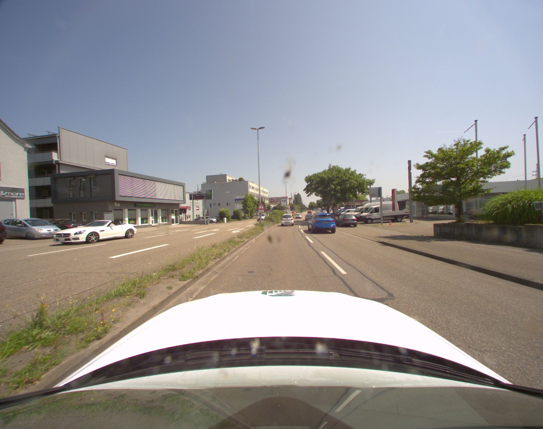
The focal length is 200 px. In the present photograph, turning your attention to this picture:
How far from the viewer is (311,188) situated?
35.7 m

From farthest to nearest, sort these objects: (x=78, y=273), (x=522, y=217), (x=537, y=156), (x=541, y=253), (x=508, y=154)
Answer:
(x=537, y=156) → (x=508, y=154) → (x=522, y=217) → (x=541, y=253) → (x=78, y=273)

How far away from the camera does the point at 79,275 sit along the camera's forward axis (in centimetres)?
508

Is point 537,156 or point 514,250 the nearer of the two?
point 514,250

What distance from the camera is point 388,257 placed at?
271 inches

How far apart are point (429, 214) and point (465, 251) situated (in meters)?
31.8

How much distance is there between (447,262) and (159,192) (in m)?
34.3

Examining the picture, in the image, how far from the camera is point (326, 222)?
49.6ft

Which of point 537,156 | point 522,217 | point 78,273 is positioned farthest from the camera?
point 537,156

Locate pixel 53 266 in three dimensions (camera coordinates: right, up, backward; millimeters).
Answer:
(-6589, -1568, -6039)

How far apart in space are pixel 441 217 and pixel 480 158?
21763 mm

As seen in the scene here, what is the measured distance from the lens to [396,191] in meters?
28.8

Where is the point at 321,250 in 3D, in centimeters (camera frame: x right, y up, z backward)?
(194, -153, -853)

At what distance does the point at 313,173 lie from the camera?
127 ft

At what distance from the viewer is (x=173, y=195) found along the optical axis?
34.2 meters

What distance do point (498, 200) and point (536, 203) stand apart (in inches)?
53.4

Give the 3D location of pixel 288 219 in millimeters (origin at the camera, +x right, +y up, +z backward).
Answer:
(1734, -727, -25574)

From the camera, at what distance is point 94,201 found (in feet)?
80.5

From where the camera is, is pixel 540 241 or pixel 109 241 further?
pixel 109 241

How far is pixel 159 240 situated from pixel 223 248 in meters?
7.02

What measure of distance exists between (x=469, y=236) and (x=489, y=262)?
6.05 metres

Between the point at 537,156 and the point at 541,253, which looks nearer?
the point at 541,253

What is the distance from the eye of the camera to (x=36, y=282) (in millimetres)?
4650
